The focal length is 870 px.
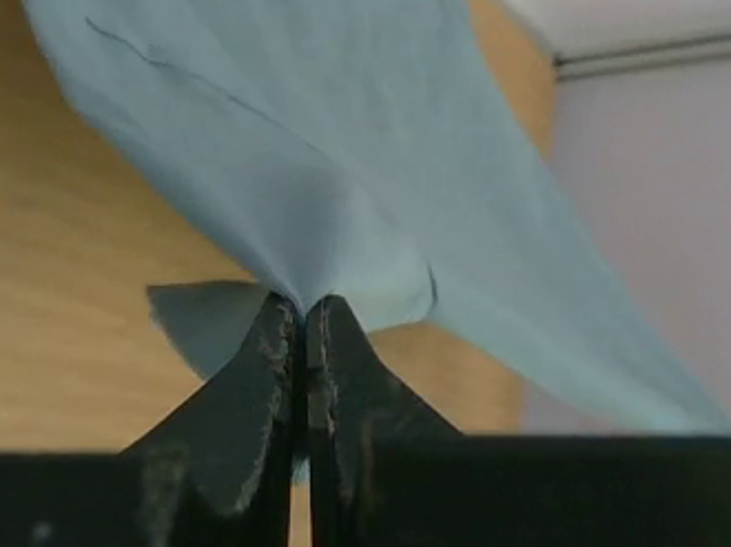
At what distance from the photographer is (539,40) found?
1.000 m

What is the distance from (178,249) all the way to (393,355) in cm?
25.0

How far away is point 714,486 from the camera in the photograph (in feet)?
0.115

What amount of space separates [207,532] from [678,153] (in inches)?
39.15

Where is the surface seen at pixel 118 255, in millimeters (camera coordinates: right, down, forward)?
(-147, -11, 510)

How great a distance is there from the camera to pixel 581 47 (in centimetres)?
102.5

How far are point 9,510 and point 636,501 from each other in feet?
0.078

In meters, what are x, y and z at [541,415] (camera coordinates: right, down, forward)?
(0.183, 0.147, 0.933)

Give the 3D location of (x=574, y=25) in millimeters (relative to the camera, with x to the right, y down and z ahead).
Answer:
(238, -284, 983)

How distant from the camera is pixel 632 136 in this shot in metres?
1.000

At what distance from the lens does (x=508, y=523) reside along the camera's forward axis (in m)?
0.034

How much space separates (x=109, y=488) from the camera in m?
0.034

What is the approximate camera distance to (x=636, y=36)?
0.986m

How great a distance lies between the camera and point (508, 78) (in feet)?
3.066

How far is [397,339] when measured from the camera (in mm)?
743
